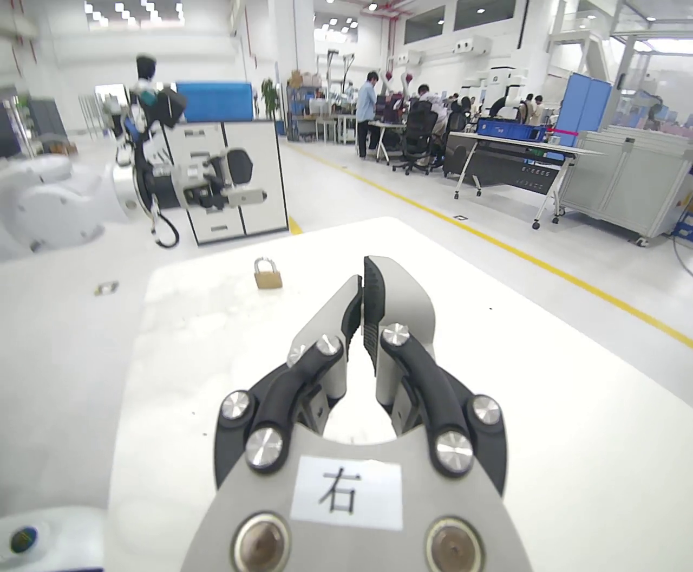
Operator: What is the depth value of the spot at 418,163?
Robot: about 381.4 cm
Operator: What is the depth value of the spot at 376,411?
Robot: about 27.7 cm
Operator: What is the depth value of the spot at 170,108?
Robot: about 29.2 cm
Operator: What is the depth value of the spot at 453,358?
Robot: about 33.0 cm
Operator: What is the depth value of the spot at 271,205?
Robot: about 211.0 cm
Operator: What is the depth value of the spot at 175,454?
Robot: about 24.6 cm
